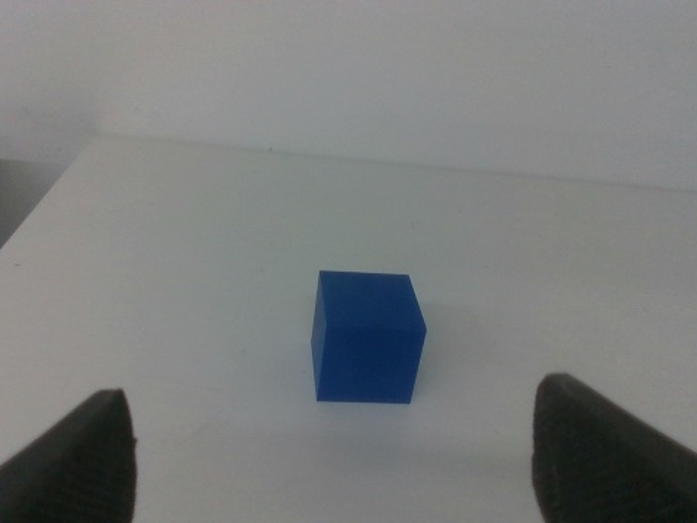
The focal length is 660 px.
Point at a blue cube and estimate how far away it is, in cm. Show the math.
Location: (365, 337)
Edge pixels: (366, 401), (371, 274)
Size in the image = sqrt((371 - 366)^2 + (401 - 274)^2) = 127 px
Real size: about 6.7 cm
Distance from the camera = focal length * real size / size in the image = 660 * 6.7 / 127 = 34.8 cm
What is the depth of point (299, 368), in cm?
36.8
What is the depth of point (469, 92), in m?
0.598
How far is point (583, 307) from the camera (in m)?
0.445
